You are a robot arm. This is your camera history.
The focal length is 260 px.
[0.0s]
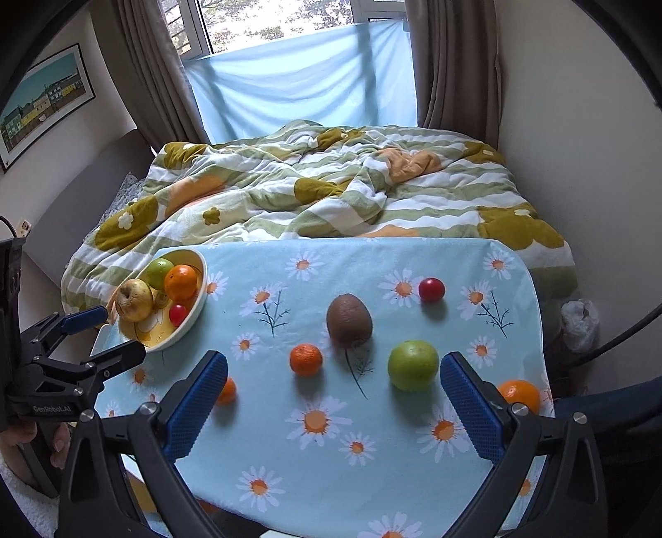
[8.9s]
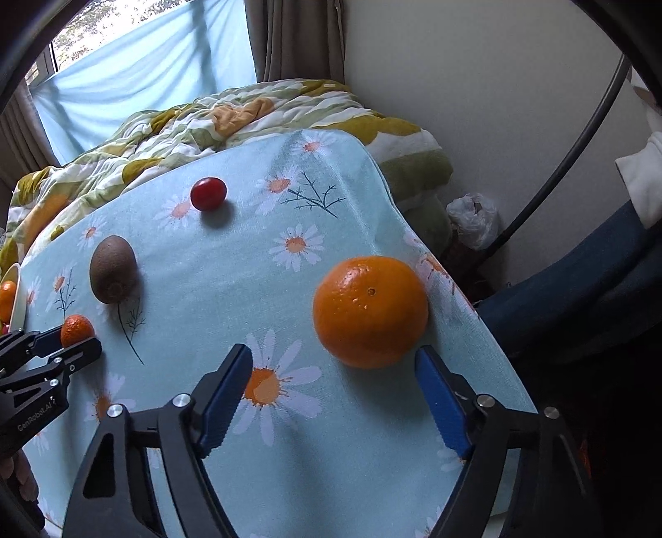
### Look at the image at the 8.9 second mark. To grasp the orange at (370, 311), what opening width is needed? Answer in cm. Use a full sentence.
The width across the orange at (370, 311) works out to 5.7 cm.

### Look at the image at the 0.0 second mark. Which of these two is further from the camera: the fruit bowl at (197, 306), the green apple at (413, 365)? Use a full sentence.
From the camera's viewpoint, the farther of the fruit bowl at (197, 306) and the green apple at (413, 365) is the fruit bowl.

